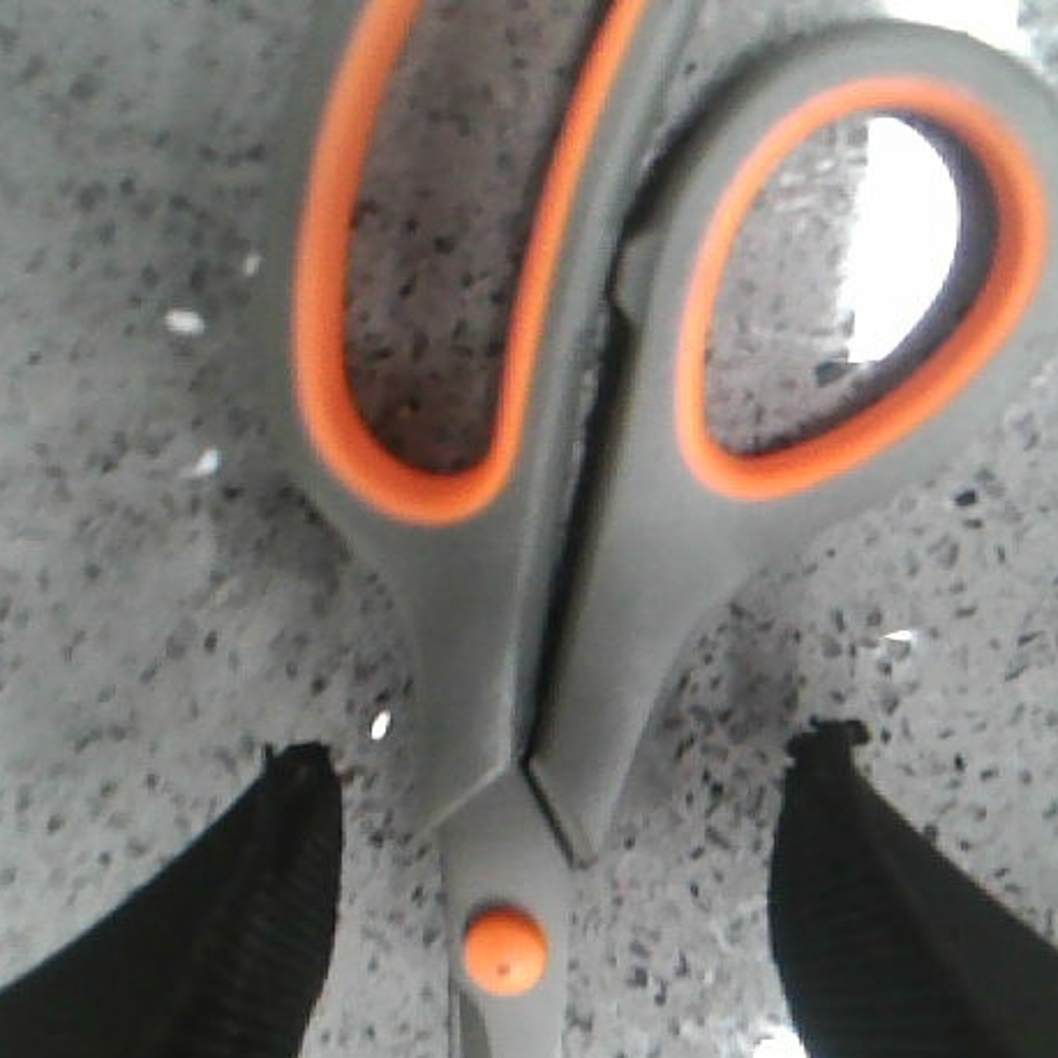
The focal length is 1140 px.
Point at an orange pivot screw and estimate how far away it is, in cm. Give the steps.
Position in the image: (502, 950)
Endpoints: (463, 950), (548, 950)
Span in the image = 548 - 463 = 85 px
Physical span ≈ 1.0 cm
Depth = focal length × physical span / span in the image = 1140 × 1.0 / 85 = 13.4 cm
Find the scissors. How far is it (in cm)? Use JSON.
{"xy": [583, 580], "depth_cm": 12.6}
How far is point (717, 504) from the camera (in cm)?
12.1
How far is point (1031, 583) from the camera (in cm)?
13.1
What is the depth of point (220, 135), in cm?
12.4
